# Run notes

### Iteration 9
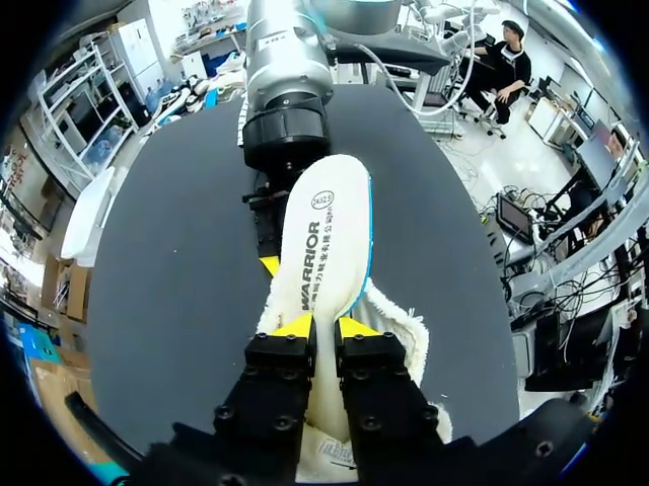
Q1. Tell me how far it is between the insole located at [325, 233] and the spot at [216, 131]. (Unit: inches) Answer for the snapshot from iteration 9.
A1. about 15.7 in

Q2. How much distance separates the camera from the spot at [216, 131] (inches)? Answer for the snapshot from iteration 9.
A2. about 14.2 in


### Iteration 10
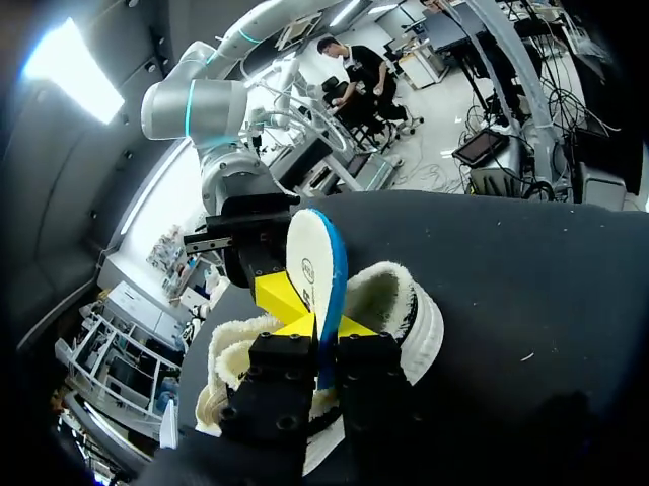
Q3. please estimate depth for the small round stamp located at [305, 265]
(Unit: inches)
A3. about 4.5 in

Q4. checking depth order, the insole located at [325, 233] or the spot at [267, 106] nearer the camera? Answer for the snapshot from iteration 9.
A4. the insole located at [325, 233]

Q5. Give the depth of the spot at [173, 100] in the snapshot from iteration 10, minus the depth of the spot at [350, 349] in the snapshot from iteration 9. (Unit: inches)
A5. 3.9 in


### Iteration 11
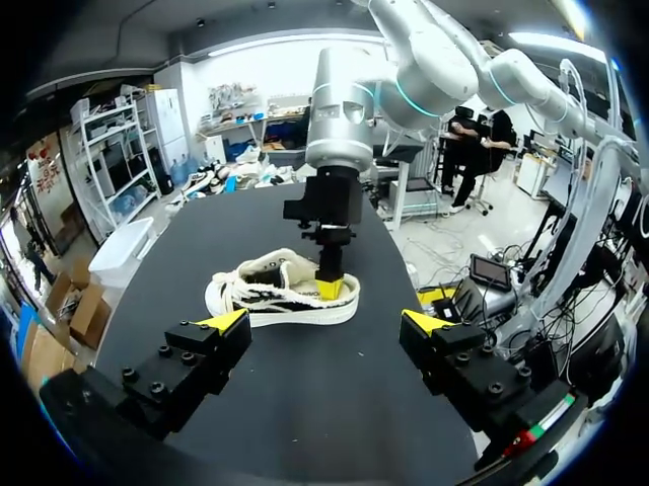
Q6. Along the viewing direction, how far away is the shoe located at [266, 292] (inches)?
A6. about 10.7 in

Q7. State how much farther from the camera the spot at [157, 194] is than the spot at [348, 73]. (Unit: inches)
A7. about 95.7 in

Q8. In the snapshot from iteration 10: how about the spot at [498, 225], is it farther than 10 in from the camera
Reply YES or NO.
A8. NO

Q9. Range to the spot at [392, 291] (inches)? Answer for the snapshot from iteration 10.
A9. about 4.8 in

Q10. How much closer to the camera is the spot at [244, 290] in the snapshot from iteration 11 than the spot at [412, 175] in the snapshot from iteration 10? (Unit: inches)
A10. 53.7 in

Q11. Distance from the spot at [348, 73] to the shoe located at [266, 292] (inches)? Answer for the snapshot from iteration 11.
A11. about 13.1 in

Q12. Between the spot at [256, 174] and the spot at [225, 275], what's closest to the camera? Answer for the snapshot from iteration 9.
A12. the spot at [225, 275]

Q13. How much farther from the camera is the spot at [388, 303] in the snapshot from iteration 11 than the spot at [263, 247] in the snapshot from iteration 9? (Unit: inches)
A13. 5.2 in

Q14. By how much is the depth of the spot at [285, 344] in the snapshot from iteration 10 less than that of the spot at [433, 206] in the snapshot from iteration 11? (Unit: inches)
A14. 67.2 in

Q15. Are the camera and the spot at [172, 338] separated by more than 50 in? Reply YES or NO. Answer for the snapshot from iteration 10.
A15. YES

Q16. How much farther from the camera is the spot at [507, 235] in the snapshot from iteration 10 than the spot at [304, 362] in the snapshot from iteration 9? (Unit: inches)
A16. 1.6 in

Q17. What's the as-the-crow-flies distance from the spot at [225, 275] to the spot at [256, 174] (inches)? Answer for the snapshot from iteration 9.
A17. about 6.0 in

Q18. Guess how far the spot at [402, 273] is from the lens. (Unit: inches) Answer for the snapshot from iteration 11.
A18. about 15.6 in

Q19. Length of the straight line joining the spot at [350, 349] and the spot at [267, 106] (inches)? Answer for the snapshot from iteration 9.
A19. about 8.6 in

